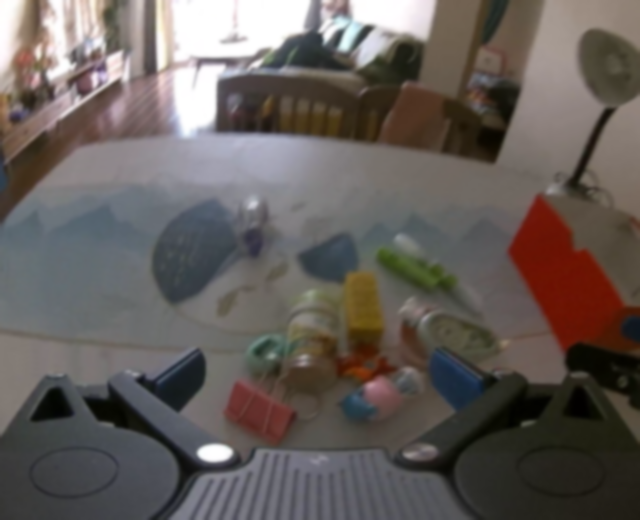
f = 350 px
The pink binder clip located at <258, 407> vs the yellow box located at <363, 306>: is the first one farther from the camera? No.
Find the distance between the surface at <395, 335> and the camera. Approximately 326 mm.
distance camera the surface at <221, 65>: Approximately 2842 mm.
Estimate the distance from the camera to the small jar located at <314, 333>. Approximately 260 mm.
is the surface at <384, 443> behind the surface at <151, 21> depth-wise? No.
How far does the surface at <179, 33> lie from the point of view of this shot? Approximately 3598 mm.
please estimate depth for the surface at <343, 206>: Approximately 481 mm.
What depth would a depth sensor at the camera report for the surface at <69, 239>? Approximately 364 mm.
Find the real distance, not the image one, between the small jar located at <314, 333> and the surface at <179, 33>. Approximately 4869 mm.
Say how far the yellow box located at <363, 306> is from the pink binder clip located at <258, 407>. Approximately 130 mm.
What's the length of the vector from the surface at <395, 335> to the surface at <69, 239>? Approximately 409 mm.
